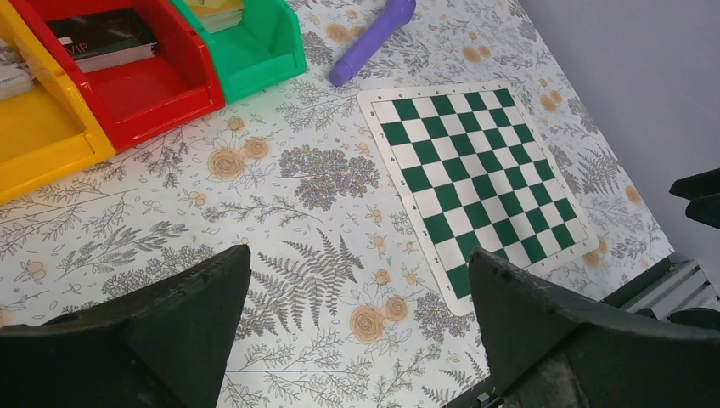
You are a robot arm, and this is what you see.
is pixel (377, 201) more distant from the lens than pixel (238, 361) yes
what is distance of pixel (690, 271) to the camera ~66.3 centimeters
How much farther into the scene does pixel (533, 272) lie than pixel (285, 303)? ~14.4 centimeters
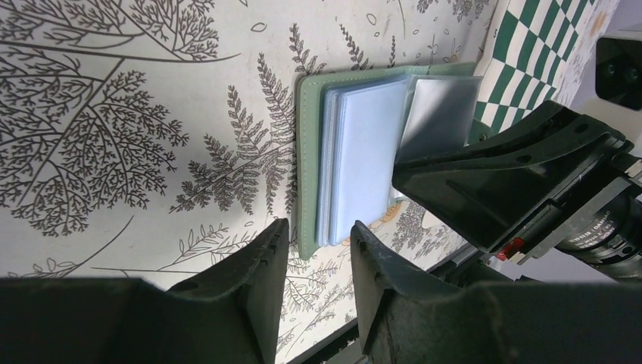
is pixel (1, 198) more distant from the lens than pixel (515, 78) no
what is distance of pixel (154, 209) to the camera ~12.2 centimeters
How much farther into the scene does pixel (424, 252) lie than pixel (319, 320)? ~11.3 centimeters
